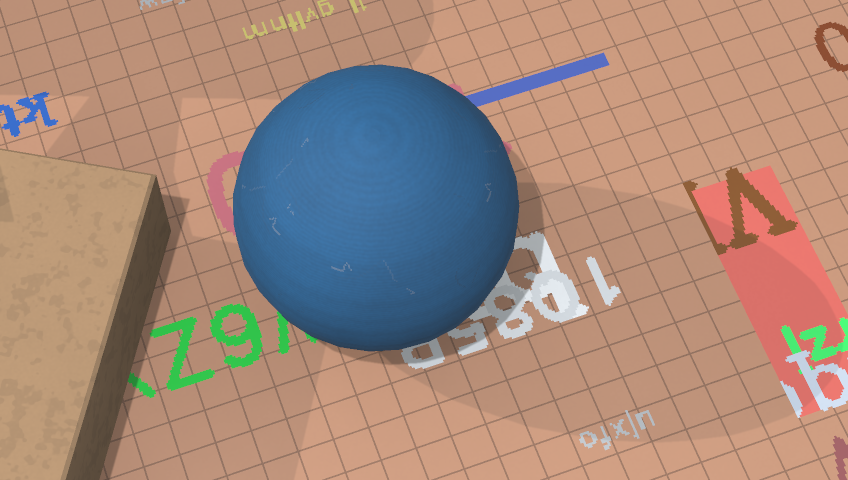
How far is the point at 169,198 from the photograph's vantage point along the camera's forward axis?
430 millimetres

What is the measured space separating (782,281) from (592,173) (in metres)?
0.05

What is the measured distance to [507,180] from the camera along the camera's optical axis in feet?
1.26

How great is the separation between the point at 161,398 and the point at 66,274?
0.121ft

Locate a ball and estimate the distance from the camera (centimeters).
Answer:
(375, 208), 36.4 centimeters

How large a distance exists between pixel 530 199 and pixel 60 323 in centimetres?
11.3

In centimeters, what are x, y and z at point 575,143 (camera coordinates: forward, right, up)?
(43.7, 3.6, 2.3)

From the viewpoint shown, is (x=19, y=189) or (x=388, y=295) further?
(x=19, y=189)

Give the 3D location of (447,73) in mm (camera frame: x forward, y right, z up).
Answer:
(446, 6, 40)

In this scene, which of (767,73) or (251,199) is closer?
(251,199)

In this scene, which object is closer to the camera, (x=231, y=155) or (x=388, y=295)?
(x=388, y=295)

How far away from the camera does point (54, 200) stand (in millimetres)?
398

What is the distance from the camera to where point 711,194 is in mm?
430

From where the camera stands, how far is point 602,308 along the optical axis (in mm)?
417

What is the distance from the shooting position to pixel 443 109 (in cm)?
37.6

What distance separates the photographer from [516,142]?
0.44m

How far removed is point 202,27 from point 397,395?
4.25 inches

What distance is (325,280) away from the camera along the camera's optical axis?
370mm
